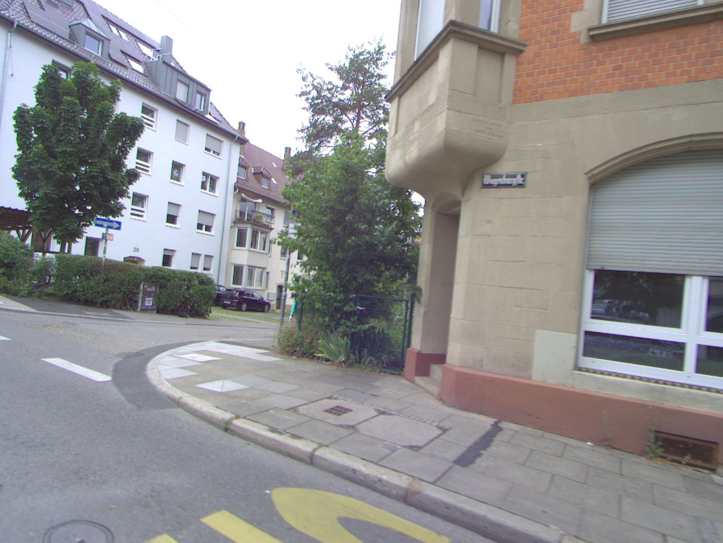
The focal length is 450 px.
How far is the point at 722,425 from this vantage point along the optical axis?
4.35 m

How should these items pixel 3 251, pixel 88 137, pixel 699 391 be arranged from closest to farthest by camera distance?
pixel 699 391
pixel 3 251
pixel 88 137

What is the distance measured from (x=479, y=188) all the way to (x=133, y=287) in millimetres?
13463

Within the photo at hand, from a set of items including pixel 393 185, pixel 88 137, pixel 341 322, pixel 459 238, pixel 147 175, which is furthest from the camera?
pixel 147 175

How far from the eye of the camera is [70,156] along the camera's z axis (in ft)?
47.9

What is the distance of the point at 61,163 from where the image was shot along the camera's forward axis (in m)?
14.5

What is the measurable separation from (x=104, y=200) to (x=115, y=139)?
2130mm

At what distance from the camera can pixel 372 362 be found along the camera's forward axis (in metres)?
8.05

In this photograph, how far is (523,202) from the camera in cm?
556

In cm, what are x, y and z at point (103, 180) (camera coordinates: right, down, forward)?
(-895, -301, 1553)

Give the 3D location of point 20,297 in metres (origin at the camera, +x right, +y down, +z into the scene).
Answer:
(-10.35, 0.78, 13.51)

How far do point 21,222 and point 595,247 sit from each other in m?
21.9

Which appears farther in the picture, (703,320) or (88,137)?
(88,137)

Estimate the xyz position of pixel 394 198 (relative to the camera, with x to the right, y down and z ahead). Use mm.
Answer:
(606, -1277, 8166)

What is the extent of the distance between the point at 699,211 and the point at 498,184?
2.15 metres

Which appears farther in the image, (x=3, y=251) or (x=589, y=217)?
(x=3, y=251)

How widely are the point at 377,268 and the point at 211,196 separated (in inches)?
1130

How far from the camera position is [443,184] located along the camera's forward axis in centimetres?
644

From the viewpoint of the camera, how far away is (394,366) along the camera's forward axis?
8.48 m

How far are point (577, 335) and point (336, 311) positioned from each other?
4386 mm

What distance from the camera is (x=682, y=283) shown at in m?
4.92

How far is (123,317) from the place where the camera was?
1366 centimetres

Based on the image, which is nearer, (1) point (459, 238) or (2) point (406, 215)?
(1) point (459, 238)
